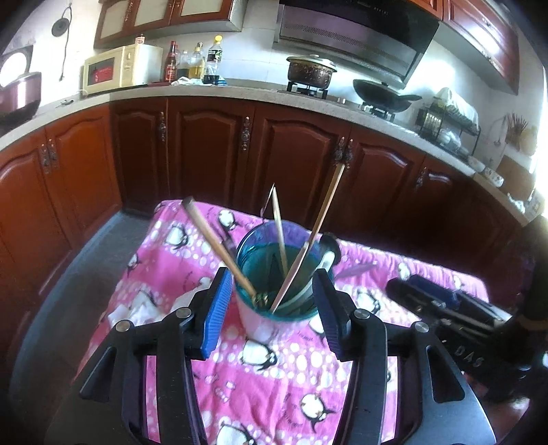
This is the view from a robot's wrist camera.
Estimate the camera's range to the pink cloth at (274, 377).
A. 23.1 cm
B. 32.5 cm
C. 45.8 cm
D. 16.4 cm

A. 23.1 cm

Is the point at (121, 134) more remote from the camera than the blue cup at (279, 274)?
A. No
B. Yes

B. Yes

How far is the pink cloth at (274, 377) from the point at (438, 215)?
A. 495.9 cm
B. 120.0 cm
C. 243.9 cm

B. 120.0 cm

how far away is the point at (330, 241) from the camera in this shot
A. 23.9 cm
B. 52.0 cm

A. 23.9 cm

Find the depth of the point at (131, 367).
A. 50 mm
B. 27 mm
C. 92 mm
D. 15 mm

A. 50 mm

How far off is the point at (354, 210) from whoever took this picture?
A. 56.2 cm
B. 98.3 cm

B. 98.3 cm

